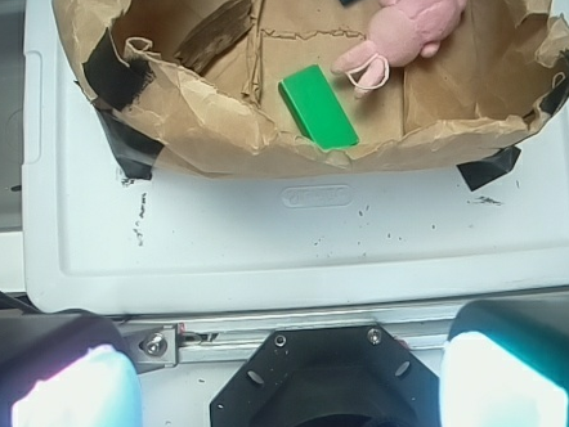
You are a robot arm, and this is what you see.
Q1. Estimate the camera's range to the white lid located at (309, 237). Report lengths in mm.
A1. 284

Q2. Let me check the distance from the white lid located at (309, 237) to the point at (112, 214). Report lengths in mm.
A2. 133

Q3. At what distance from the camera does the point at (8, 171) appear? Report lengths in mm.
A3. 350

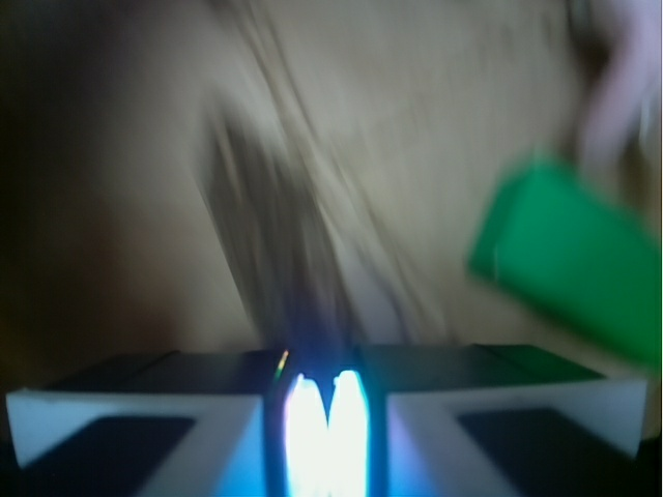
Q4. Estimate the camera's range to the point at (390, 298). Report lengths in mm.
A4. 92

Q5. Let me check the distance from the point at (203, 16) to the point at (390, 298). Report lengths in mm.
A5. 92

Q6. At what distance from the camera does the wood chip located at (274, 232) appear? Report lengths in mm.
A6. 90

